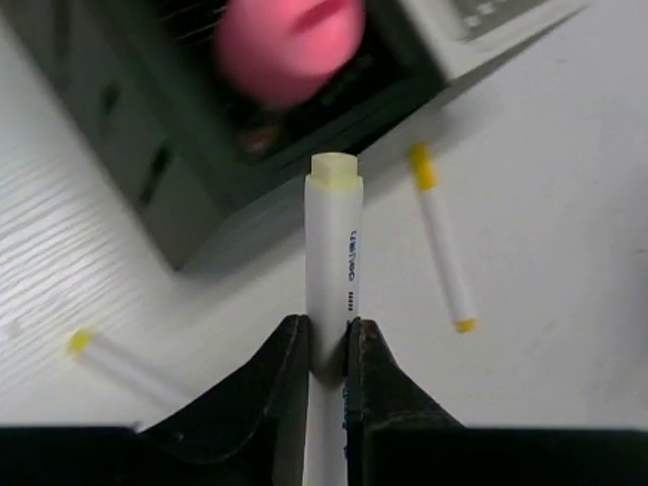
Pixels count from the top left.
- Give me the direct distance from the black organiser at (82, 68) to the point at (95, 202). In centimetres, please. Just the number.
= 8.4
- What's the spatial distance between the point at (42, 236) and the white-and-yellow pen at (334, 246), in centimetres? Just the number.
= 20.3
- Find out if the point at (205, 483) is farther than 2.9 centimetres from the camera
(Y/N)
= Y
